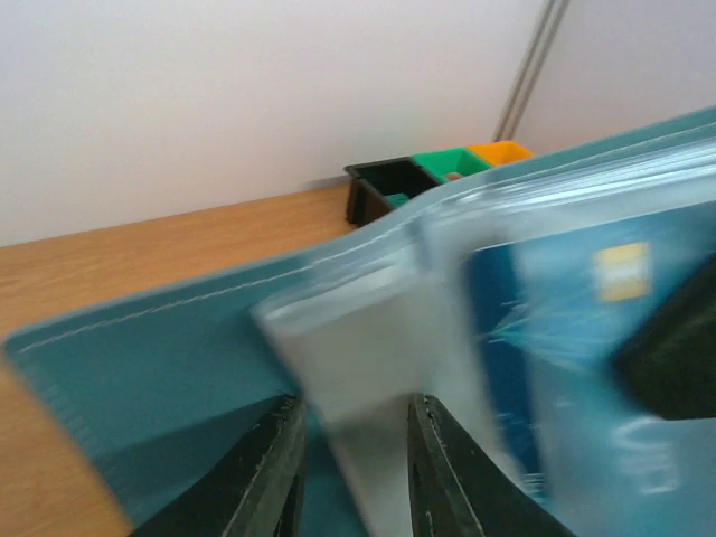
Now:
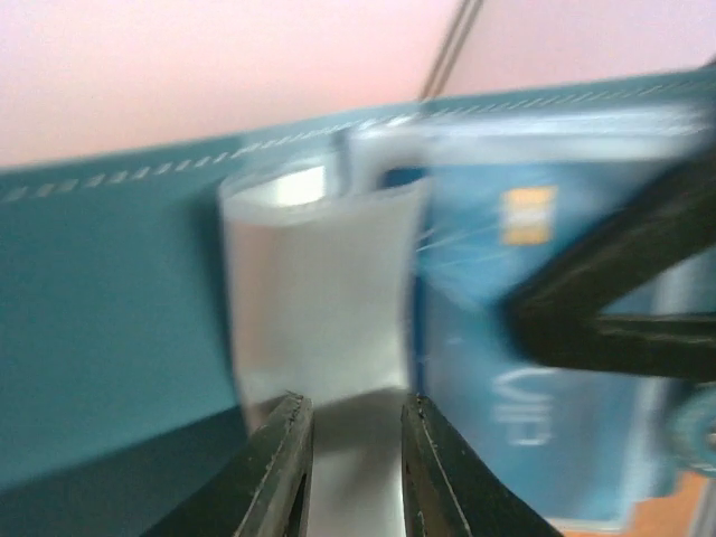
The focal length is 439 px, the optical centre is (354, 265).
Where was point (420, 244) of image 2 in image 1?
moved
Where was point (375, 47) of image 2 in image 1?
[467, 37]
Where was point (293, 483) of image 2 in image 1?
on the gripper
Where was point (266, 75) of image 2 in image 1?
[365, 76]
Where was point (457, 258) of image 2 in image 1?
moved
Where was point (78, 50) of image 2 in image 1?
[212, 71]
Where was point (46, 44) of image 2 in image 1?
[189, 69]
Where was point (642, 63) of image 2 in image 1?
out of view
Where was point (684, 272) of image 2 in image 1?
out of view
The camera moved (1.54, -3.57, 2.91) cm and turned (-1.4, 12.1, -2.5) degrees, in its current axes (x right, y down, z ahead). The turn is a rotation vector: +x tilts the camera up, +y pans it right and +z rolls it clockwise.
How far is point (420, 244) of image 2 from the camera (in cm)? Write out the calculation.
Match in image 1: it moved, so can't triangulate
Depth ≈ 8.6 cm
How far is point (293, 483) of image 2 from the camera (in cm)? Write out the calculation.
Match in image 1: it moves with the camera, so can't triangulate
Depth ≈ 7.6 cm
